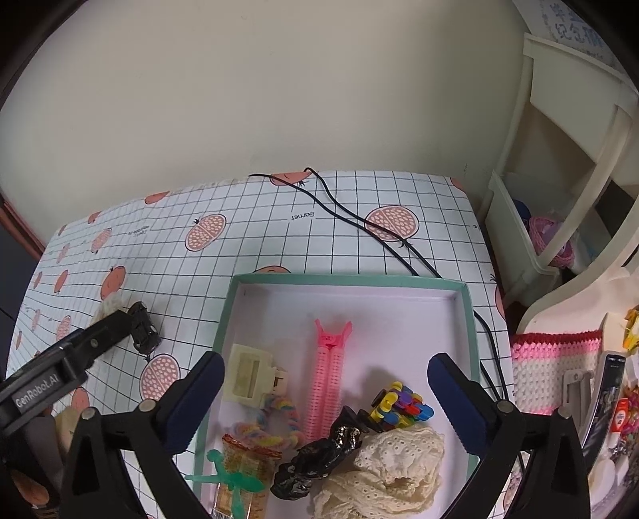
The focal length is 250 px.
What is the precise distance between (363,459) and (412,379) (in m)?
0.085

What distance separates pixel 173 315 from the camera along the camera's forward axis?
0.258m

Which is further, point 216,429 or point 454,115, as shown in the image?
point 454,115

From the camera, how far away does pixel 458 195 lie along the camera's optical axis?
314 millimetres

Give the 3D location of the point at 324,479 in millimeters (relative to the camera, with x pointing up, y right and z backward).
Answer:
(-149, 1, -142)

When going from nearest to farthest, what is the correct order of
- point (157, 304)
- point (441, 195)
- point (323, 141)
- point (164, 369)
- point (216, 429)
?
point (216, 429) < point (164, 369) < point (157, 304) < point (441, 195) < point (323, 141)

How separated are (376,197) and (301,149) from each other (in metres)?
0.167

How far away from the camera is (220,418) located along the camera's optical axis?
7.56 inches

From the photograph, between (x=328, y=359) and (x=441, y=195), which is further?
(x=441, y=195)

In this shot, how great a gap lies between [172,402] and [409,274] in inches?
9.58

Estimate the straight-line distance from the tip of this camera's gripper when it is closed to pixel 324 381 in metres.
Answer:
0.069

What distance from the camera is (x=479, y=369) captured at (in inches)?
6.49

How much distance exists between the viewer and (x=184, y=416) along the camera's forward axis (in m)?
0.065

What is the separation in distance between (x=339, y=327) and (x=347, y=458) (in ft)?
0.389

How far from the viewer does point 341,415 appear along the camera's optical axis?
0.482 feet

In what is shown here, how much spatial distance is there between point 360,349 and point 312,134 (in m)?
0.335

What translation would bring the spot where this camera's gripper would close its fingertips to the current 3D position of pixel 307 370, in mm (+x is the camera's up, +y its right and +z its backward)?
(-43, -16, -82)

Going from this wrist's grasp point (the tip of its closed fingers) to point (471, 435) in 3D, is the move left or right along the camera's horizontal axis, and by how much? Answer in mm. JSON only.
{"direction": "right", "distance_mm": 49}

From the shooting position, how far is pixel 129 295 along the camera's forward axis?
28.2cm

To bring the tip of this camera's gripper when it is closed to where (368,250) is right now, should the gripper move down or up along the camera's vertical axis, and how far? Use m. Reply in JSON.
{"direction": "up", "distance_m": 0.072}

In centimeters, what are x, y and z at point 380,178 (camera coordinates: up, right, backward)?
(15.5, 8.4, -33.9)

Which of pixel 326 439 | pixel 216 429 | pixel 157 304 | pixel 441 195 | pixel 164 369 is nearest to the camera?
pixel 326 439

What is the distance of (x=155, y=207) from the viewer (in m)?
0.380

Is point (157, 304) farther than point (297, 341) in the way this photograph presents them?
Yes

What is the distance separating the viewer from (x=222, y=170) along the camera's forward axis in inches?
16.42

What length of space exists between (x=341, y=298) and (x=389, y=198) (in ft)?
0.553

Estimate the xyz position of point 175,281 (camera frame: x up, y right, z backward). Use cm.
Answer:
(0.0, -19.6, -28.4)
